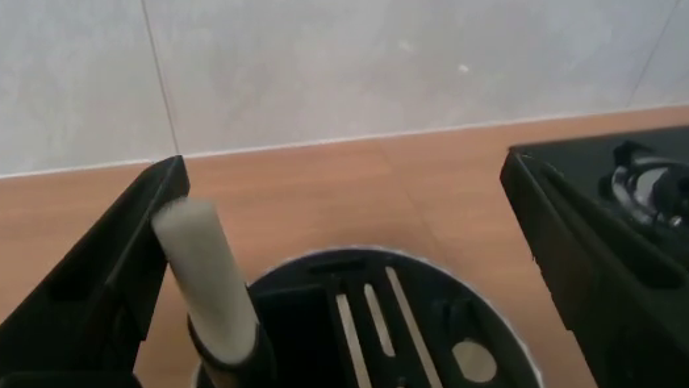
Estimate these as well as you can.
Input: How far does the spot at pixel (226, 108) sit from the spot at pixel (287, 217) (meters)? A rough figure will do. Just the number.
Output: 0.24
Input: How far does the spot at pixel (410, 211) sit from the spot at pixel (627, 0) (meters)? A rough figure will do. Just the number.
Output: 0.50
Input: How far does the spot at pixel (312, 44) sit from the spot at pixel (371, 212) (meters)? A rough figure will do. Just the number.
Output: 0.27
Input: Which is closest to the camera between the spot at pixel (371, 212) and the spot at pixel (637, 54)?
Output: spot at pixel (371, 212)
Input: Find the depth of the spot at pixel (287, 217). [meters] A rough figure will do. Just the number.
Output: 0.54
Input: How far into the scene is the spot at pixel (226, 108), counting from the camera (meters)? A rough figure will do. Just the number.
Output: 0.66
